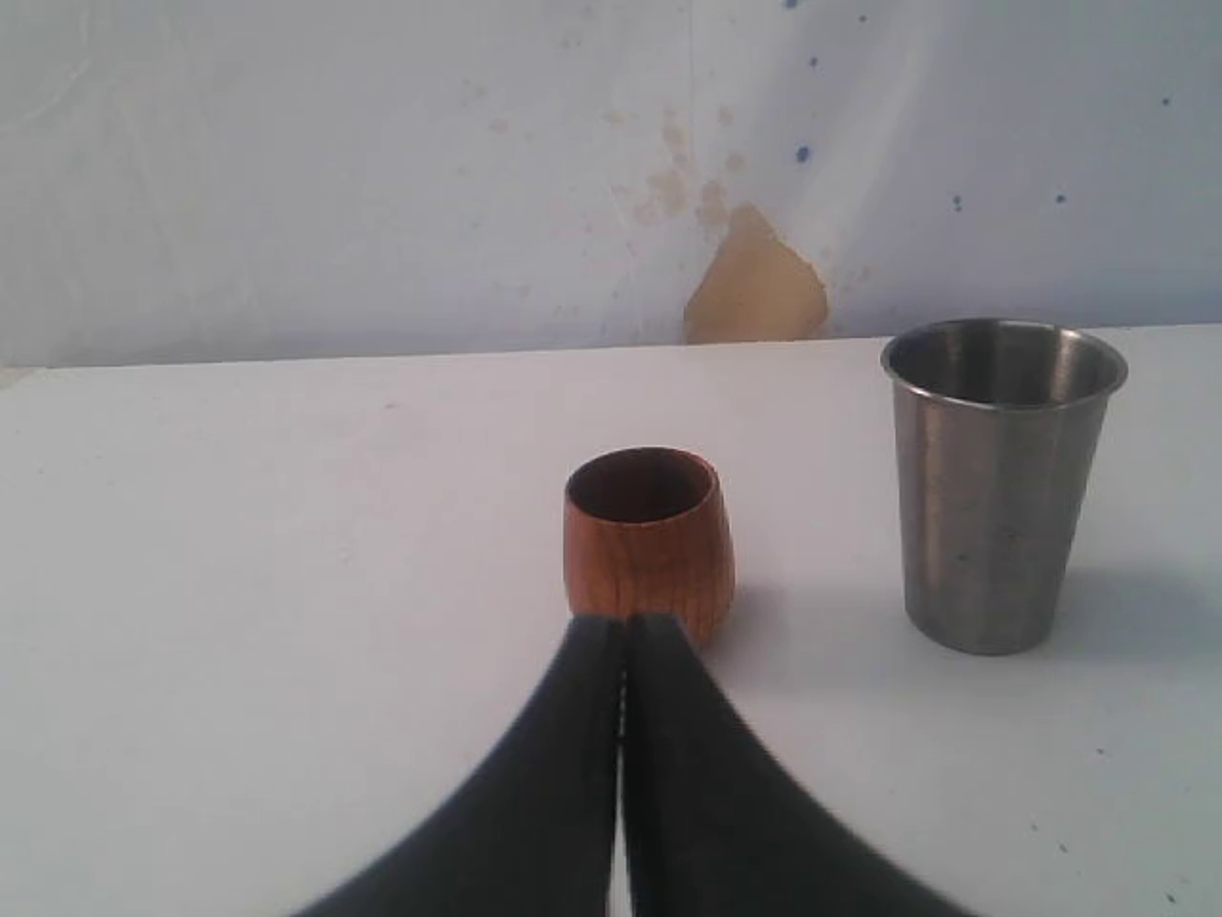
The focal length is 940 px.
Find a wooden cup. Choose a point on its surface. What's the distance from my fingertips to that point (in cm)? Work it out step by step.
Where the fingertips would meet: at (620, 667), depth ~ 12.0 cm
Wooden cup: at (646, 526), depth ~ 38.0 cm
Ahead = object depth - fingertip depth = 38.0 - 12.0 = 26.0 cm
Right of the fingertips ~ 1.4 cm
Down from the fingertips ~ 1.3 cm
Total distance = sqrt(ahead**2 + right**2 + down**2) = sqrt(26.0**2 + 1.4**2 + 1.3**2) = 26.1 cm
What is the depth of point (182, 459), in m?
0.654
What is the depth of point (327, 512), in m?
0.566
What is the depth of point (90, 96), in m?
0.755
